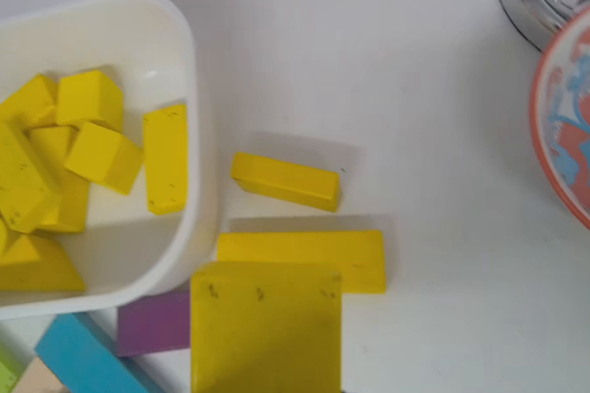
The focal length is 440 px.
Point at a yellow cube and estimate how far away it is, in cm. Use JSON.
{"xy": [89, 99], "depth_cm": 27.8}
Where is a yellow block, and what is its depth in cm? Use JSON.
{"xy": [264, 307], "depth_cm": 8.5}
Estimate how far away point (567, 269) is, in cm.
21.9
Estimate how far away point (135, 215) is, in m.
0.277
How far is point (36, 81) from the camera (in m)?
0.289
